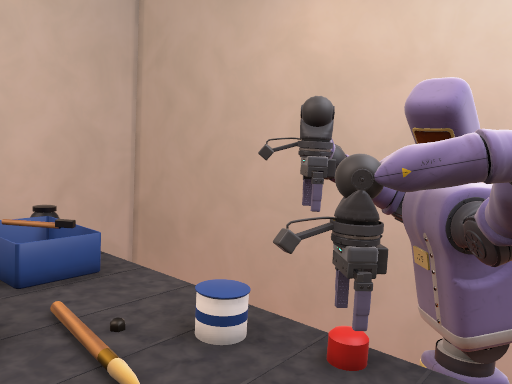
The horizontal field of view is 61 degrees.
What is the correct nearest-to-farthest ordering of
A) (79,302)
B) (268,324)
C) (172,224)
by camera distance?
(268,324)
(79,302)
(172,224)

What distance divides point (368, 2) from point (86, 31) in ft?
5.56

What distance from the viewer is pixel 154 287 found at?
1082 millimetres

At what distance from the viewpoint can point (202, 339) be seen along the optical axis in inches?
31.74

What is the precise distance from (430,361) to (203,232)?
1.80 meters

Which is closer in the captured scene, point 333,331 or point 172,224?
point 333,331

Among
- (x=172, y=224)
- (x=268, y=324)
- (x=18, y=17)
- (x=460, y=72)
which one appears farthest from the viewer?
(x=172, y=224)

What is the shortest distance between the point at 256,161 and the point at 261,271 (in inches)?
23.35

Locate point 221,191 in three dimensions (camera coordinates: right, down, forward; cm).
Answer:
(-19.9, -0.3, 250.7)

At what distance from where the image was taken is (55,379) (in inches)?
25.79

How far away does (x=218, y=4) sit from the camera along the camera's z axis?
2.45 m

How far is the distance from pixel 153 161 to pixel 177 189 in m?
0.29

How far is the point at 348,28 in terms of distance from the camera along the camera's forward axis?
196.1 cm

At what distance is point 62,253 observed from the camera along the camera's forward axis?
108.2cm

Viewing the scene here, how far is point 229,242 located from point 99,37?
4.958 feet

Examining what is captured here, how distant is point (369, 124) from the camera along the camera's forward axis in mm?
1921

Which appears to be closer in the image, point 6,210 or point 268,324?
point 268,324

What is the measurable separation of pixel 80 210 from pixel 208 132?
968mm

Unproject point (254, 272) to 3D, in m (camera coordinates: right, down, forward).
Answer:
(-0.008, 0.440, 2.381)

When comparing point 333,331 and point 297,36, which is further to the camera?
point 297,36

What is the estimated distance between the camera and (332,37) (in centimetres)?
201.3

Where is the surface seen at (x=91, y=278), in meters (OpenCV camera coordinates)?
(-0.421, 0.222, 1.115)

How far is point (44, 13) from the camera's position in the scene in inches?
95.98
